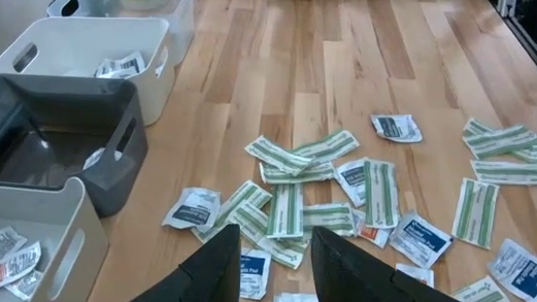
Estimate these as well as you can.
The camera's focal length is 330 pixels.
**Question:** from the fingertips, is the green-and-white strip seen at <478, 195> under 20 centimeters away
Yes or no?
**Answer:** No.

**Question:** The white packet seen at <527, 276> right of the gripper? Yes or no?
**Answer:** Yes.

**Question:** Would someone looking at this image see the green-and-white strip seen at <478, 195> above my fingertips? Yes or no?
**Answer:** Yes.

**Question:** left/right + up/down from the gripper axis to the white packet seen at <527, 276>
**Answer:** Right by 9.4 inches / down by 4.8 inches.

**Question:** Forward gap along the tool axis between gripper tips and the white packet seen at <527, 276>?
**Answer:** Approx. 6.2 inches.

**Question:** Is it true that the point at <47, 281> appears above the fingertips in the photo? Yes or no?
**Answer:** No.

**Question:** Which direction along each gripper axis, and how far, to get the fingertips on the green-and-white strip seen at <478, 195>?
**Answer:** Right by 9.2 inches / down by 2.8 inches / forward by 9.2 inches.

